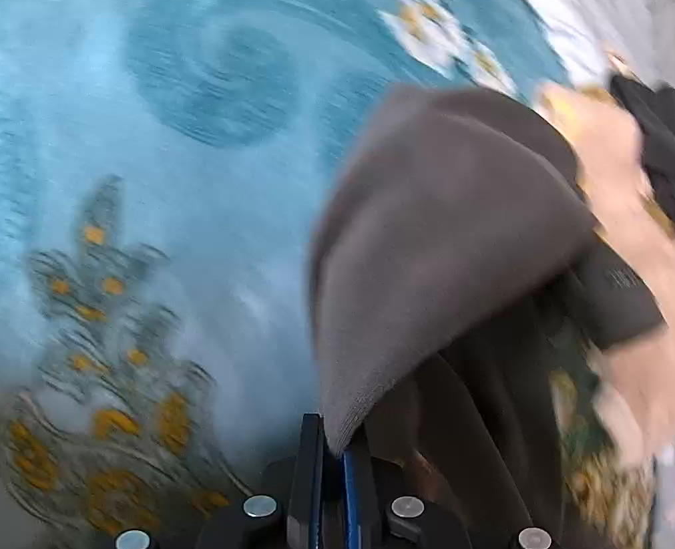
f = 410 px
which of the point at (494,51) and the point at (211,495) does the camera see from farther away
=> point at (494,51)
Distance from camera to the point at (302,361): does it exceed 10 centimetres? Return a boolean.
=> True
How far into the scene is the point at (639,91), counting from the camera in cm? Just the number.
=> 34.5
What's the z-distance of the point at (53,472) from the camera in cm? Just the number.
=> 13.8
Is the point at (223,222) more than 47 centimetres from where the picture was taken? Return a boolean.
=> False
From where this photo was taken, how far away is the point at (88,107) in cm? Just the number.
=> 17.7
